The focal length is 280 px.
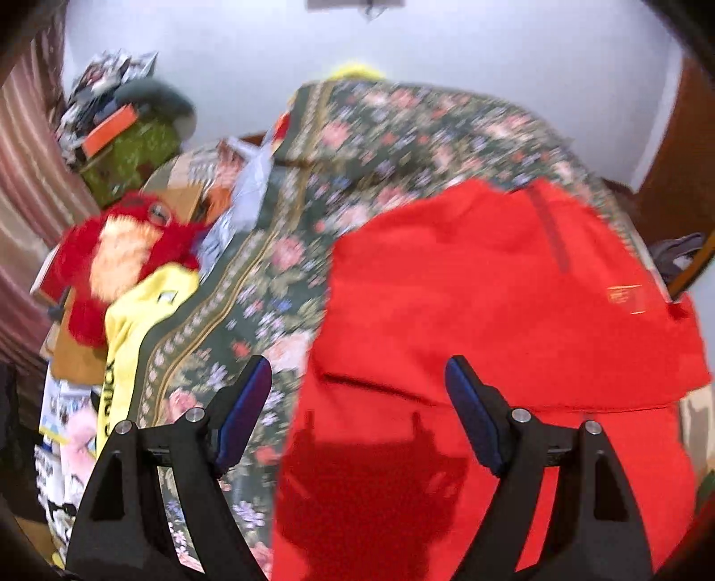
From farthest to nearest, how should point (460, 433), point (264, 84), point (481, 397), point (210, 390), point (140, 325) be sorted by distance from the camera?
point (264, 84), point (140, 325), point (210, 390), point (460, 433), point (481, 397)

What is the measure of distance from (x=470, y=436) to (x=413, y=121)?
19.55 inches

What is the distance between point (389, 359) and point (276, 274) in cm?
19.7

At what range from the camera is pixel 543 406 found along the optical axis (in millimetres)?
170

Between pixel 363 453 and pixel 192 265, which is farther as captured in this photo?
pixel 192 265

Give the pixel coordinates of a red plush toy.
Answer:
[121,250]

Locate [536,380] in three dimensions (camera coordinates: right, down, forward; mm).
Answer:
(150, 77, 184)

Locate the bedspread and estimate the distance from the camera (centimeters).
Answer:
(268, 277), 34.5 centimeters

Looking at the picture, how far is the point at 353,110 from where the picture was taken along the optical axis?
0.40m

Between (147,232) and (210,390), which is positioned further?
(147,232)

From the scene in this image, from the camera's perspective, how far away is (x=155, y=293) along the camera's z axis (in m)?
0.31

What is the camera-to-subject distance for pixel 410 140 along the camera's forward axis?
0.40m

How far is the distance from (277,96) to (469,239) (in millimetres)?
1226

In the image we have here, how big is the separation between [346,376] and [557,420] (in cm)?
18.7

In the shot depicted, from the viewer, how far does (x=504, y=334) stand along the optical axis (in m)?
0.21

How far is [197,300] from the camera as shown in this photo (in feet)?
0.97

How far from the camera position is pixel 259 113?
3.603 feet

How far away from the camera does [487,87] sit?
942 millimetres

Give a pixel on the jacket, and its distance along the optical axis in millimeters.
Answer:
(492,313), 230 millimeters

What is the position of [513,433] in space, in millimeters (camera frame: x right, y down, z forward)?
(48, 44, 65)

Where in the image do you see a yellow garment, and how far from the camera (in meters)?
[134,313], 0.267 meters
